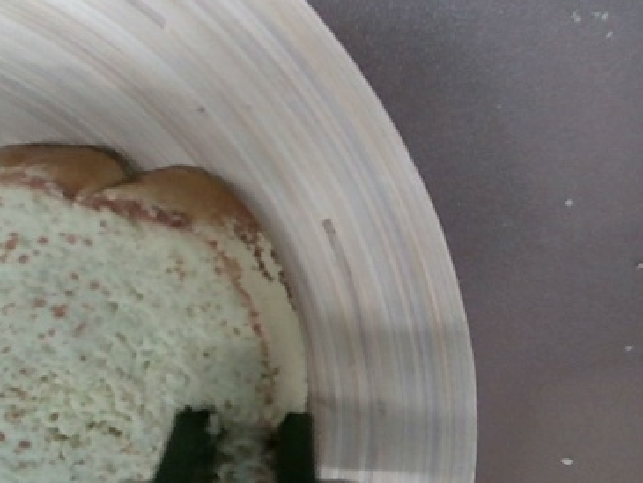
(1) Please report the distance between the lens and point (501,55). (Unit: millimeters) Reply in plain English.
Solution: 166 mm from the camera.
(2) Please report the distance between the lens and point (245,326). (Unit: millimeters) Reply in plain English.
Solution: 146 mm from the camera.
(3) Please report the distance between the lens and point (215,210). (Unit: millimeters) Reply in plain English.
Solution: 140 mm from the camera.
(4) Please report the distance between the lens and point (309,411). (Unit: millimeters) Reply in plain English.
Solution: 161 mm from the camera.
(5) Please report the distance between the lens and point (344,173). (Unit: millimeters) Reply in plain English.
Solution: 134 mm from the camera.
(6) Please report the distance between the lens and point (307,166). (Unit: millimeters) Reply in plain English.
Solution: 136 mm from the camera.
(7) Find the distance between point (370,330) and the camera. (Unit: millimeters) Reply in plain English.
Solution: 148 mm or so.
